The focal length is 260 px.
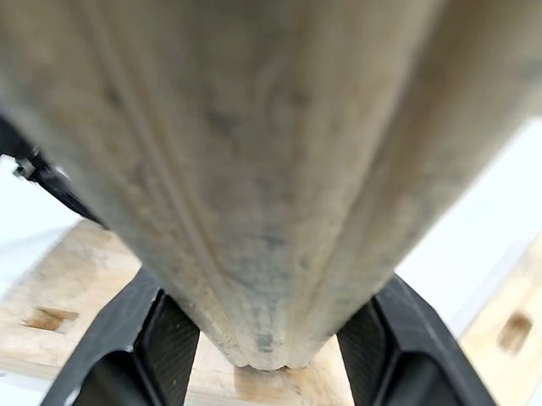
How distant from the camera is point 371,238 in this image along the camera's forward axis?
0.05 m

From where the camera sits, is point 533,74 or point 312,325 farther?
point 312,325

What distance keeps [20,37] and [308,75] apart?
0.132 feet

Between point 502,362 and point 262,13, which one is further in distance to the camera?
point 502,362

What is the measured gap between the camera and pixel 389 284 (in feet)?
0.22

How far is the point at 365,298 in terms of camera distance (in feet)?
0.21

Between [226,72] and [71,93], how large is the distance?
0.074 ft

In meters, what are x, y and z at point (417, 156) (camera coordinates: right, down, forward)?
(0.023, -0.010, 0.040)

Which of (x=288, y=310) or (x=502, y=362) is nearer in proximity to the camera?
(x=288, y=310)

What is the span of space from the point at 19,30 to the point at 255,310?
6.6 centimetres

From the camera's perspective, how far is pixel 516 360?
0.399 ft

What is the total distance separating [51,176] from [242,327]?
0.22 m

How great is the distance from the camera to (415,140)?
39 mm

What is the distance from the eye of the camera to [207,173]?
0.138 feet

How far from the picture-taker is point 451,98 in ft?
0.12

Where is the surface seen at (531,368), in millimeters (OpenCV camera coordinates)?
(125, 71, 118)

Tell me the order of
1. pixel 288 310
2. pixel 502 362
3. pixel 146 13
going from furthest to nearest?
pixel 502 362
pixel 288 310
pixel 146 13

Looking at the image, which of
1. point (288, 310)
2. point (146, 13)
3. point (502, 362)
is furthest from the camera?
point (502, 362)

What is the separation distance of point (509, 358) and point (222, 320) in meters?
0.15

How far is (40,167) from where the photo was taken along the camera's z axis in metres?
0.19

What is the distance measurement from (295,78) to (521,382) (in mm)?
167

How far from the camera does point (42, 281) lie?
0.684 feet

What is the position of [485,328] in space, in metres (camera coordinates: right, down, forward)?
(0.116, 0.059, 0.137)
